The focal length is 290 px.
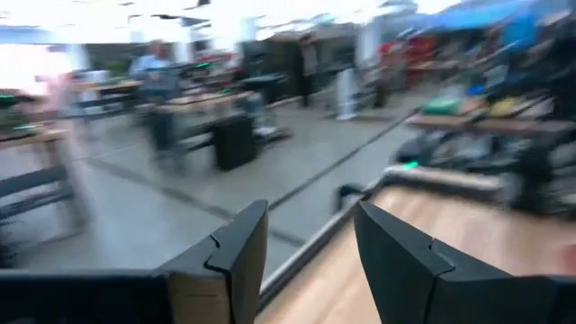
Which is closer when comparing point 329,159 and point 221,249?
point 221,249

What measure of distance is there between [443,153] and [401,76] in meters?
3.071

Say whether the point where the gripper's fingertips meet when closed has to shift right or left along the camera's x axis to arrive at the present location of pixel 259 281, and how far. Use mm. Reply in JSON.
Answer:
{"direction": "left", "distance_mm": 19}

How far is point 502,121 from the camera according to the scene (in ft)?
5.240

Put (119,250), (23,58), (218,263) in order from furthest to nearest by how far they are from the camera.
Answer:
(23,58)
(119,250)
(218,263)

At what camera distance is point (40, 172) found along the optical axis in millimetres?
2358

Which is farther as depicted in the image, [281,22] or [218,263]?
[281,22]

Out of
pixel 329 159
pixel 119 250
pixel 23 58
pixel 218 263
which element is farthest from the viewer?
pixel 23 58

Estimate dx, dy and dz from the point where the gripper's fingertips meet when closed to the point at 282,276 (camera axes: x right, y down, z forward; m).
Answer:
(-0.025, 0.195, 0.445)

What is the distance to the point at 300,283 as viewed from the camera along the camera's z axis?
0.555 metres

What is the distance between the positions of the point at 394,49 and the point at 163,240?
4985mm

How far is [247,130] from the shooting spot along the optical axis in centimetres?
385.6

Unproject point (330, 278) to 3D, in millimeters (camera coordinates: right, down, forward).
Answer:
(79, 220, 562)

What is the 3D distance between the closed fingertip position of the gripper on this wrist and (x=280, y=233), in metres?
2.270

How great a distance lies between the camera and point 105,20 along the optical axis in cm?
457.4

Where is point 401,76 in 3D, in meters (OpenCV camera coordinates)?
(2.087, -1.636, 5.420)

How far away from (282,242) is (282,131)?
9.690 ft

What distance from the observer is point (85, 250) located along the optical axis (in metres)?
2.253

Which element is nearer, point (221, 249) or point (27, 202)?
point (221, 249)

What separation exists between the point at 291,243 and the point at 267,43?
380.2 cm

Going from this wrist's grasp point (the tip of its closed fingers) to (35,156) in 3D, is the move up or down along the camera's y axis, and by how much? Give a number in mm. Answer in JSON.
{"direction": "up", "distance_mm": 96}

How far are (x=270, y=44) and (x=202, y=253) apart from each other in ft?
17.336

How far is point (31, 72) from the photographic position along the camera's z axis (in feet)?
14.464

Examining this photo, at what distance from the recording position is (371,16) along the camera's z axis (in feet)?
17.157

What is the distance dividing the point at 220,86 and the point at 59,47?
8.514 ft

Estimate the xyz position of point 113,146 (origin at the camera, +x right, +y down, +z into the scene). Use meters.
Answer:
(-3.032, -0.315, 4.981)

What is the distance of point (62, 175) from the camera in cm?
249.7
